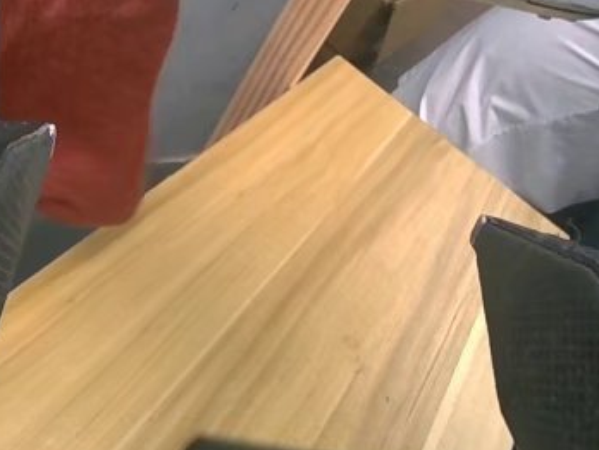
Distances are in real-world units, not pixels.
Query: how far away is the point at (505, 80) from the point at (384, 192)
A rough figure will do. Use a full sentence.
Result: The vector from the point at (384, 192) to the point at (505, 80) has a length of 19 inches.
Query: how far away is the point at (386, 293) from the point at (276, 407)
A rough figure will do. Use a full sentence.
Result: The vector from the point at (276, 407) to the point at (386, 293) has a length of 5 inches.
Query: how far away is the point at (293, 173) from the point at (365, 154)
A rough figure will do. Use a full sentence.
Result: The vector from the point at (365, 154) to the point at (293, 173) has a length of 3 inches.
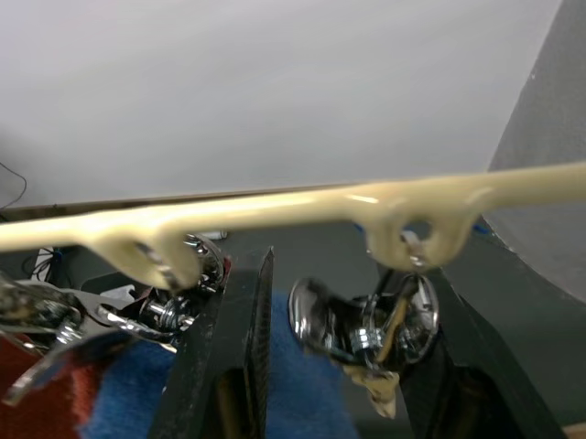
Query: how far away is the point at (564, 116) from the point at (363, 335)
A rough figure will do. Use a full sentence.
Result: The vector from the point at (363, 335) to the point at (564, 116) has a length of 34 inches.
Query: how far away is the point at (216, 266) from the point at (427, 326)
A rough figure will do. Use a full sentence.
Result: The vector from the point at (427, 326) to the point at (216, 266) has a length of 2 inches.
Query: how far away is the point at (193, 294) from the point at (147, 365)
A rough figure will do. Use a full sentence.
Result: The vector from the point at (147, 365) to the point at (193, 294) has a length of 1 inch.
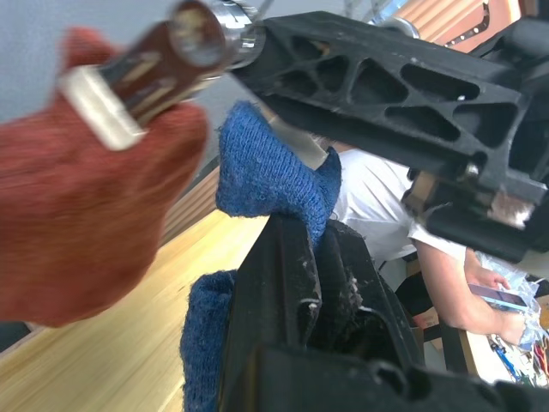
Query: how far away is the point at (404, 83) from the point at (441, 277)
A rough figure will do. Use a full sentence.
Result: The vector from the point at (441, 277) to the point at (404, 83) has a length of 32 inches.
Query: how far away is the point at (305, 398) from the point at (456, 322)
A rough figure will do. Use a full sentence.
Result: The vector from the point at (456, 322) to the point at (305, 398) has a length of 35 inches.
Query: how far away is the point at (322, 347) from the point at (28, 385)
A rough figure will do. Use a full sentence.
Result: The vector from the point at (28, 385) to the point at (322, 347) has a length of 10 inches.
